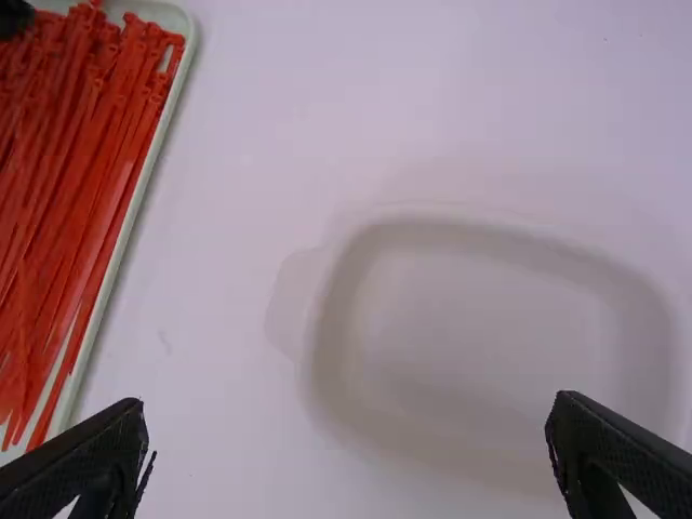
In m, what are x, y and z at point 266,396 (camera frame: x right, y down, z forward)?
(-0.052, 0.085, 0.272)

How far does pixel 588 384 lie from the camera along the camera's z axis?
0.24 metres

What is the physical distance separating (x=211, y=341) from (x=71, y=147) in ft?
0.61

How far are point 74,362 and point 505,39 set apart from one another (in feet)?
1.24

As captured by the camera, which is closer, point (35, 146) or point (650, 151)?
point (650, 151)

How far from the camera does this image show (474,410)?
0.25 m

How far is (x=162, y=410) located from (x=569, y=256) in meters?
0.27

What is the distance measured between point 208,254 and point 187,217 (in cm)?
3.3

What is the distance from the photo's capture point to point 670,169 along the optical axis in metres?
0.26

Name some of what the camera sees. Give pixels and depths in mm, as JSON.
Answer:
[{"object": "white dish", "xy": [487, 335], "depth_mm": 256}]

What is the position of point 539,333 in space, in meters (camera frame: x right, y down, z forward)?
(0.114, 0.041, 0.251)

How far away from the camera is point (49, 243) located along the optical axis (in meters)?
0.31

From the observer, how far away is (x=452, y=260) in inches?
10.51

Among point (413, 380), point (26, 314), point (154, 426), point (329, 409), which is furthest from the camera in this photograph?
point (26, 314)

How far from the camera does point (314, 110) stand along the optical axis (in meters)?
0.31

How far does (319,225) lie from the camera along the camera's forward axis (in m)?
0.29

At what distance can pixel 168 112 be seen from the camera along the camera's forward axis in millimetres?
312

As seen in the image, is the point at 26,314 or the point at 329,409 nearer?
the point at 329,409
